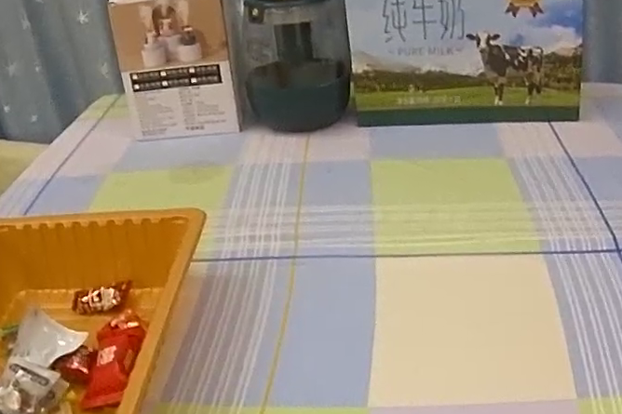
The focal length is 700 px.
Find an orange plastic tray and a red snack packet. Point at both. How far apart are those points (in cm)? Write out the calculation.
Orange plastic tray: pixel (30, 260), depth ~ 61.9 cm
Red snack packet: pixel (107, 299), depth ~ 58.2 cm
Difference in the image plane ~ 8.6 cm
Depth difference = 61.9 - 58.2 = 3.7 cm
Distance = sqrt(difference in the image plane**2 + depth difference**2) = sqrt(8.6**2 + 3.7**2) = 9.4 cm
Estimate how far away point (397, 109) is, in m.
0.778
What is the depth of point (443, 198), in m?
0.650
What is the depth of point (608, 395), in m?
0.428
